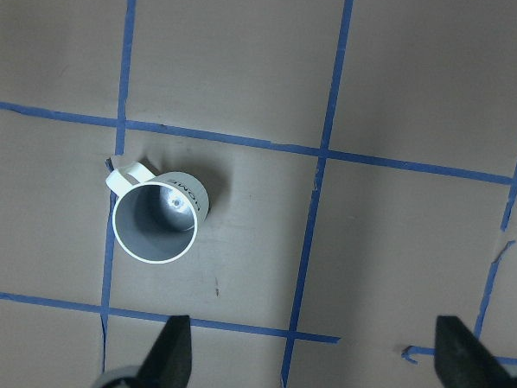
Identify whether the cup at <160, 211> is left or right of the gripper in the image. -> Pretty sure it's left.
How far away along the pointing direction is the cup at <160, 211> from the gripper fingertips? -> Estimated 32.9 centimeters.
